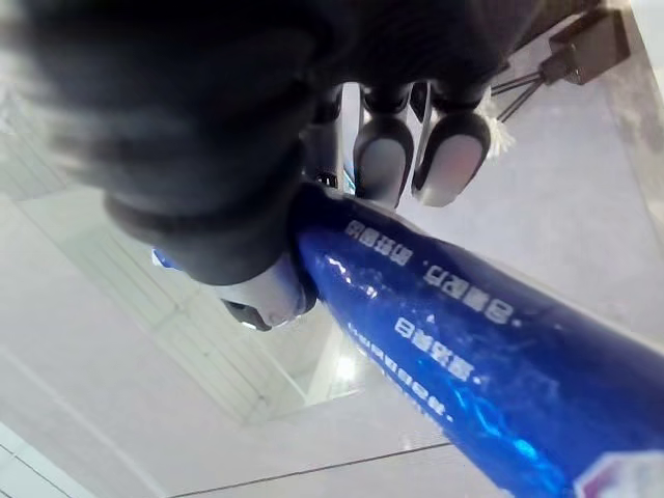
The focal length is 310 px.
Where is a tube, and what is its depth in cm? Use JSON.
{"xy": [455, 331], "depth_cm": 6.3}
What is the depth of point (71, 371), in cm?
84.6
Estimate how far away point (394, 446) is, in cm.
73.9
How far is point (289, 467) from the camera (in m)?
0.837
